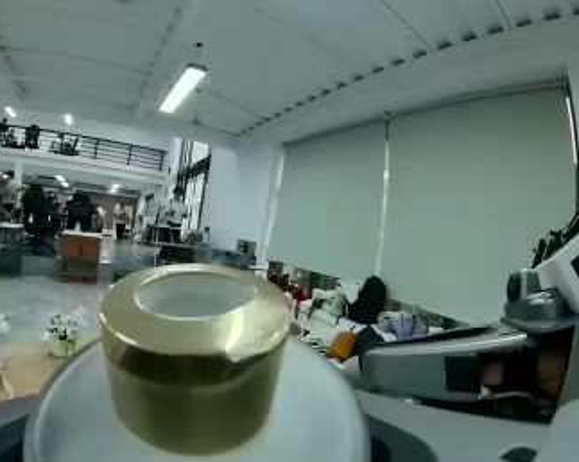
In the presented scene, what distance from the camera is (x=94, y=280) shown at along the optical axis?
10.625 ft

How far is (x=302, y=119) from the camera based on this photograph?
11.349ft

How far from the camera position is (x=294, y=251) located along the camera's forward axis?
12.292 ft

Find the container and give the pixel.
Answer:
(196, 414)

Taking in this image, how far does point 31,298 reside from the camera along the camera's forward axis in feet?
6.42

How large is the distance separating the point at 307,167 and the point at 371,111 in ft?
3.68

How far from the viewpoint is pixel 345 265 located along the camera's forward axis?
317.4cm

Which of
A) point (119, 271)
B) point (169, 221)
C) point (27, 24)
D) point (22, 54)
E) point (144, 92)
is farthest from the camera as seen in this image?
point (169, 221)

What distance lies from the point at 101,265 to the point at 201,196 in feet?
8.62

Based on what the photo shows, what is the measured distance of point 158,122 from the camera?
3.88 metres

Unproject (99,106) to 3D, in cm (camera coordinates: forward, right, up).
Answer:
(327.2, -270.8, 202.4)

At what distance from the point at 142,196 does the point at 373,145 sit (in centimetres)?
445.8

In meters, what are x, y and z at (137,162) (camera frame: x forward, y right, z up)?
(5.023, -3.083, 1.547)

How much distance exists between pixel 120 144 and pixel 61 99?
6.158 ft

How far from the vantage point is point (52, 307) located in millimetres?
1966

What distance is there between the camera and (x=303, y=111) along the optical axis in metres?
3.46

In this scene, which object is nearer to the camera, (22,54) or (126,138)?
(22,54)

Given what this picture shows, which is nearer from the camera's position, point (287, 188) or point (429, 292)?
point (429, 292)
